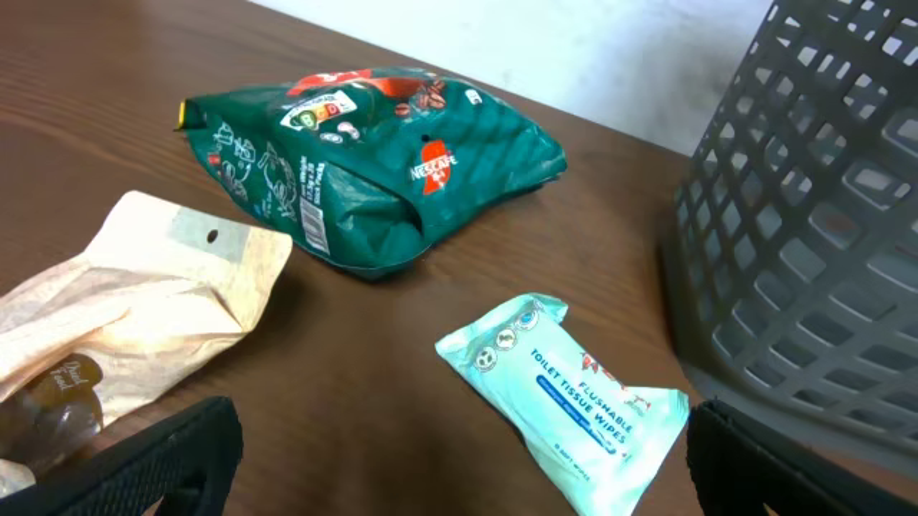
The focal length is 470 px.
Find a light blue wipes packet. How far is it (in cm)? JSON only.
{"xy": [600, 427], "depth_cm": 22.0}
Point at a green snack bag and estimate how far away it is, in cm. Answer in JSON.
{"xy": [365, 156], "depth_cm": 27.6}
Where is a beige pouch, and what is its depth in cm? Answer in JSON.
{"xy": [125, 316], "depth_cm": 19.2}
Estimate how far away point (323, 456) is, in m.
0.219
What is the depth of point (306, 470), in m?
0.213
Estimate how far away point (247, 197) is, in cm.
30.7
